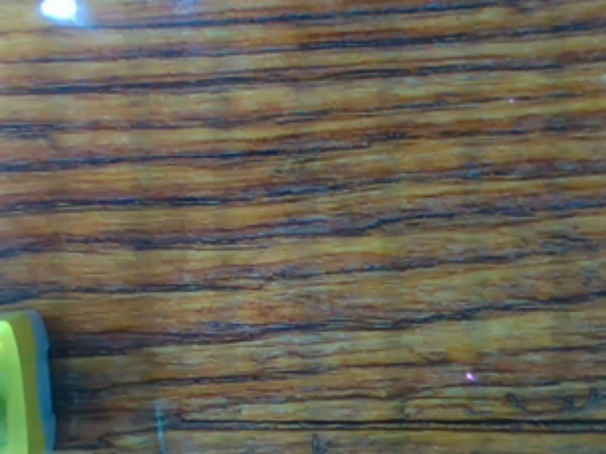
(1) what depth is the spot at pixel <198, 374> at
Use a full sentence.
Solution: The range from the camera to the spot at pixel <198, 374> is 16.4 inches.
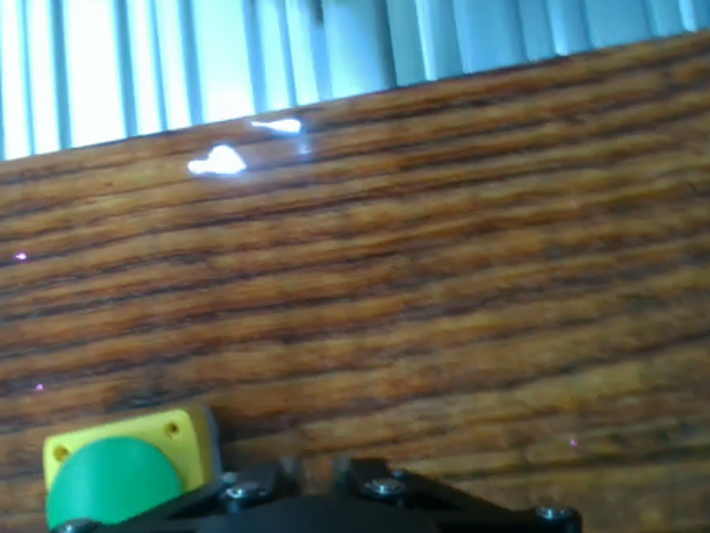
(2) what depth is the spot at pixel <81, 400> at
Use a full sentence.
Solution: The range from the camera to the spot at pixel <81, 400> is 16.3 inches.
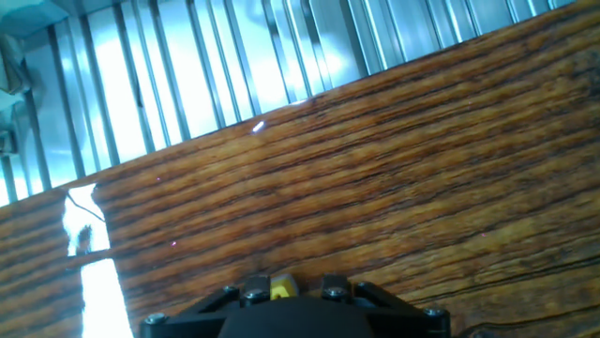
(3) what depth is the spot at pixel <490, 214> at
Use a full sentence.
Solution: The range from the camera to the spot at pixel <490, 214> is 16.4 inches.
